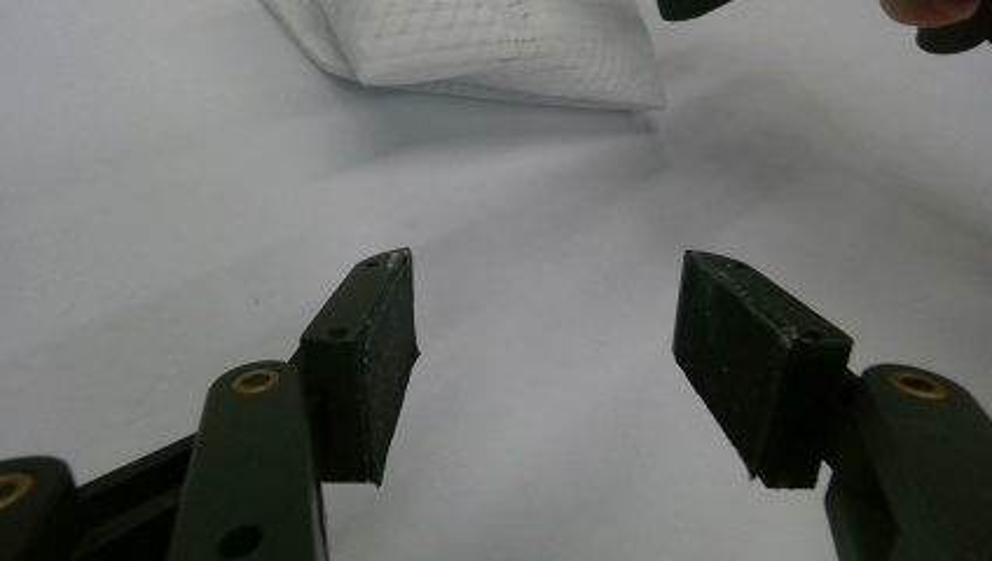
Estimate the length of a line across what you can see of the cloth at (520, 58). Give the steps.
True size ≈ 14.7 cm
Endpoints: (310, 58), (653, 58)
Apparent size = 653 − 310 = 343 px
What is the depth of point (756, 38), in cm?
31.4
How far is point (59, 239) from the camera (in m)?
0.144
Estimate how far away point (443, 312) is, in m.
0.169
